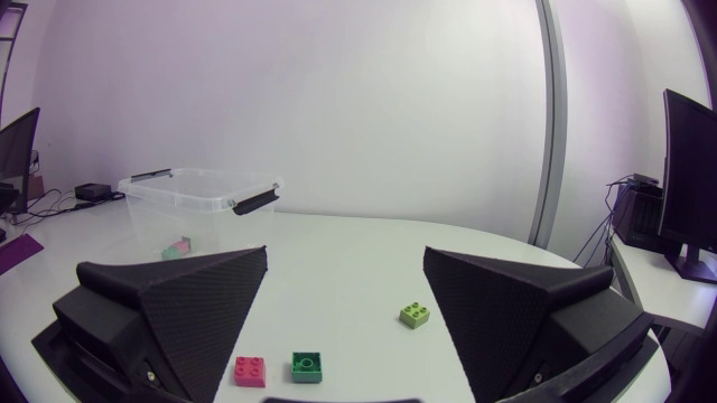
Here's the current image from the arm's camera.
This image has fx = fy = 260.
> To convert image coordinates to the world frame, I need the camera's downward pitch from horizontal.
roughly 15 deg
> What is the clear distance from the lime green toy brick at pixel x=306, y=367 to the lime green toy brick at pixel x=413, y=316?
roughly 13.7 cm
